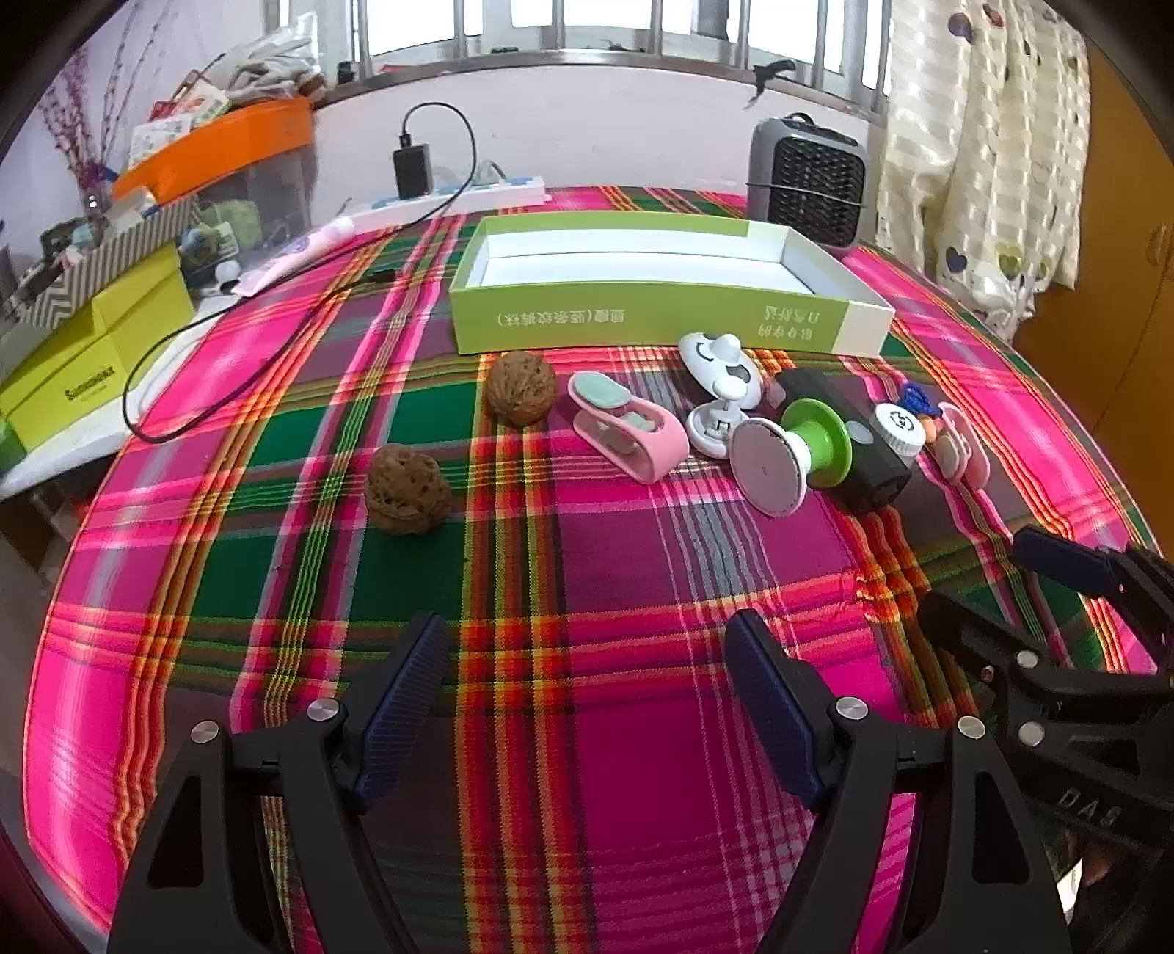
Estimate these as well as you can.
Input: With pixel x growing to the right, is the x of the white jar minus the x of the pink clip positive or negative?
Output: positive
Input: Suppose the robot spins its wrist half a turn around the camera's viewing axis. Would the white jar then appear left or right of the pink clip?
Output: left
